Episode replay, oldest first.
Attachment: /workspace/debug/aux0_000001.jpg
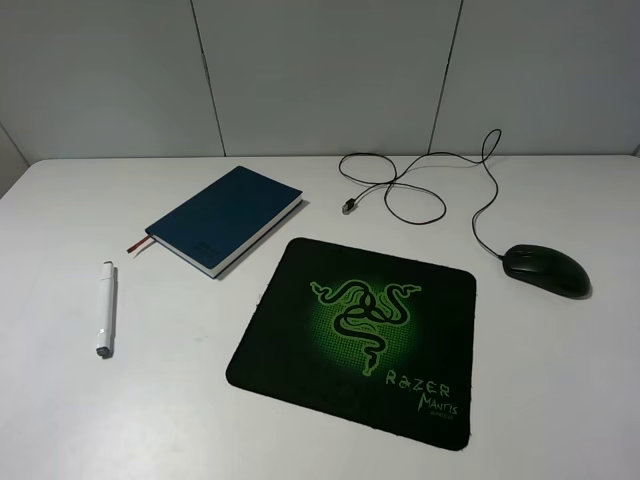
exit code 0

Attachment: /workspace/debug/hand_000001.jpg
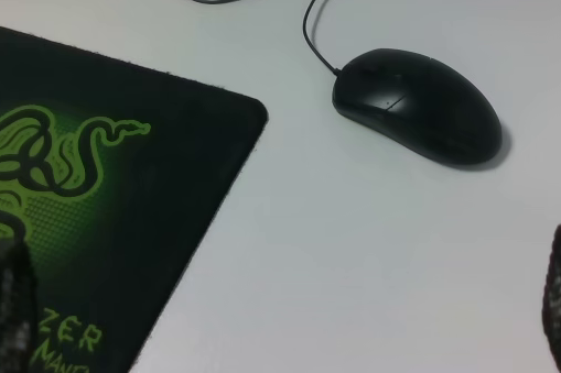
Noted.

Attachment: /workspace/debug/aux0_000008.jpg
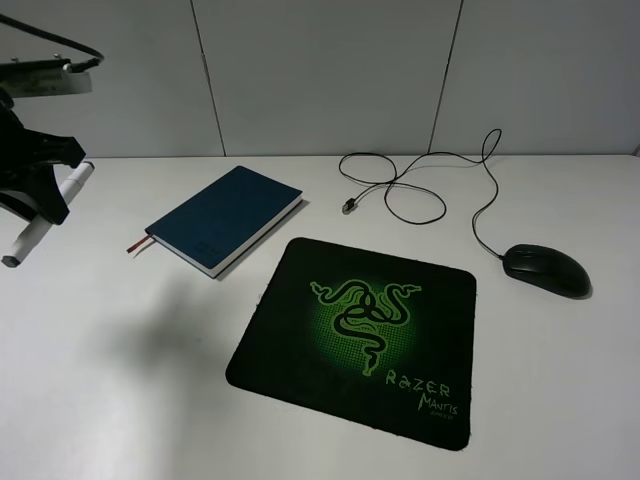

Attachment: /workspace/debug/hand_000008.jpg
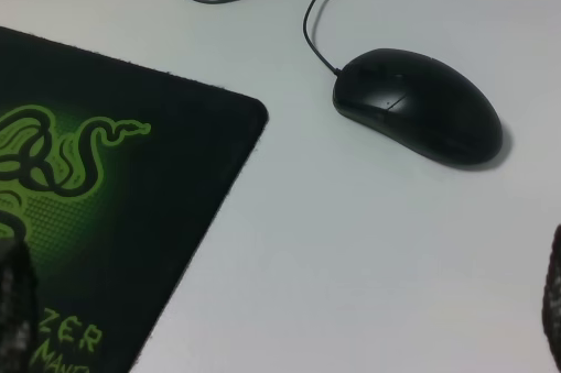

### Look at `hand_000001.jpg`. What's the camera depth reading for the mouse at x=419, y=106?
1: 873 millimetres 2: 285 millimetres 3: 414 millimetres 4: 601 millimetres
3

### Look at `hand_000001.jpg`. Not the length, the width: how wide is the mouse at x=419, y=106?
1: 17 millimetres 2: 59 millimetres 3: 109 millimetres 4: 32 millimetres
2

